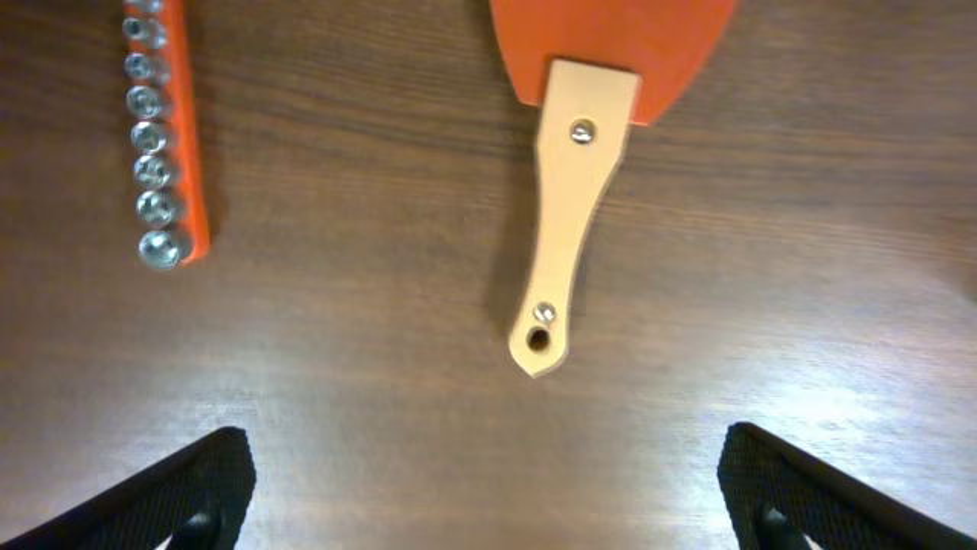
Would the gripper have to move left or right to meet the orange-bladed scraper?
Right
how far ahead of the gripper tips is the orange-bladed scraper along its axis
5.2 inches
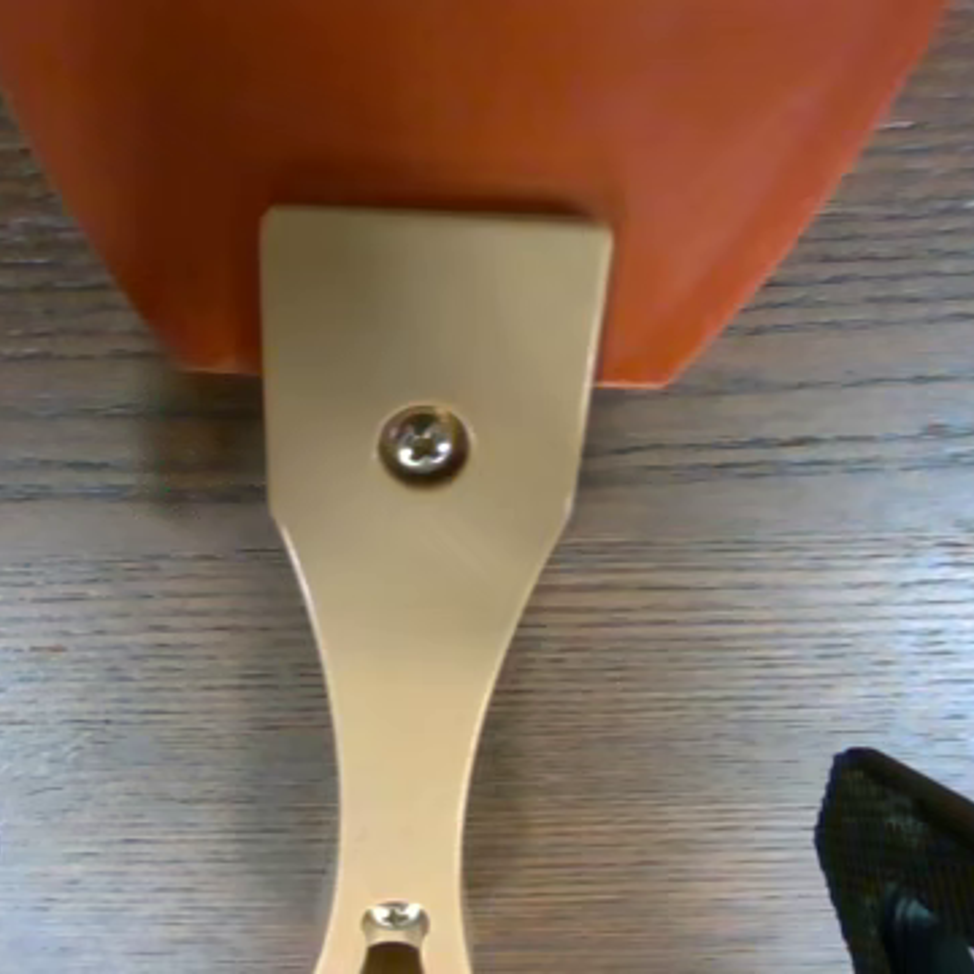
Would the gripper have to move left or right to meet the orange blade?
Right
how far ahead of the gripper tips is the orange blade along its axis
0.7 inches
